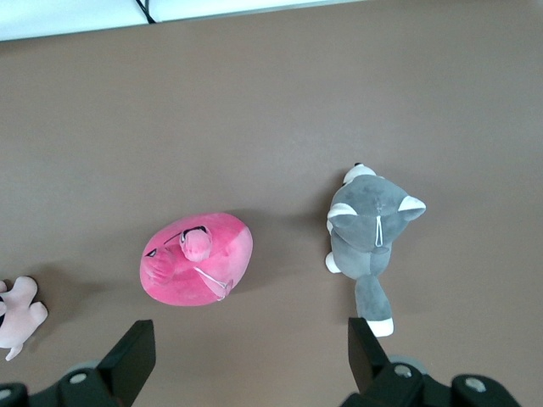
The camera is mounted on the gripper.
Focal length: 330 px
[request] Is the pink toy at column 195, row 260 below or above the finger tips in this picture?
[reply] above
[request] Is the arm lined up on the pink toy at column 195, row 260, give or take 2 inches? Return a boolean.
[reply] false
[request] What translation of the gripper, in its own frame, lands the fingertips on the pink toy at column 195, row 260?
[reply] 3.6 inches left, 1.8 inches down, 10.7 inches forward
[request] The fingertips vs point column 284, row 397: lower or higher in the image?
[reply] higher
